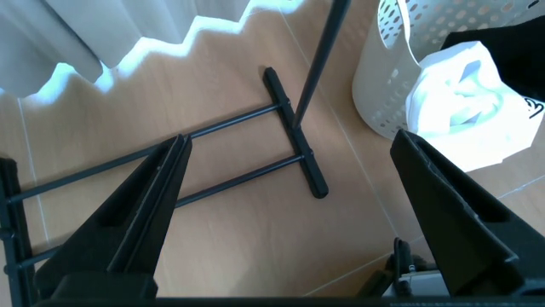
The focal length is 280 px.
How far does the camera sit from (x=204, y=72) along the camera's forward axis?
85.6 cm

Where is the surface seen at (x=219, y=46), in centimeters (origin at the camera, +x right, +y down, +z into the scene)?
(-16.2, -33.3, 88.5)

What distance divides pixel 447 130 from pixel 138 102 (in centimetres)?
77.9

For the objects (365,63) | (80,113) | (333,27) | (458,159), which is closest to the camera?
(333,27)

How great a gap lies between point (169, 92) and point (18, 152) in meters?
0.43

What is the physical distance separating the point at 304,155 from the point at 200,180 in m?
0.29

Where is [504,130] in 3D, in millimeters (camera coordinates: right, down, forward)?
(414, -37, 494)

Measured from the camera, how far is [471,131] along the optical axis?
50.7cm

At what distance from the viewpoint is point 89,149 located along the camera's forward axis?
2.514 feet

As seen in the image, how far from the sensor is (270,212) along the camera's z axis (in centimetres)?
74.6

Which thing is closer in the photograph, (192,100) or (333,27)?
(333,27)

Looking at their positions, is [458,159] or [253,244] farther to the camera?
[253,244]

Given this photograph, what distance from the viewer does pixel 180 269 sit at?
693 millimetres

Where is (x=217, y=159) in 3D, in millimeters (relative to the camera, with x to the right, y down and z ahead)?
(-147, 18, 780)

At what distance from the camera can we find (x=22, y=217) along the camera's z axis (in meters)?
0.71

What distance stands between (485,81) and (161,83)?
79.8 centimetres

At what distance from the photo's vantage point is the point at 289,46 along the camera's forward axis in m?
0.90

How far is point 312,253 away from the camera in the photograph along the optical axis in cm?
72.3

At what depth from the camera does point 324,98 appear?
2.805 feet

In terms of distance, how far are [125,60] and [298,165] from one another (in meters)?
0.60

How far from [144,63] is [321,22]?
0.58 meters

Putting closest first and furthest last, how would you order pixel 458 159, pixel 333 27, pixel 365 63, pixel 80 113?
pixel 333 27 → pixel 458 159 → pixel 365 63 → pixel 80 113
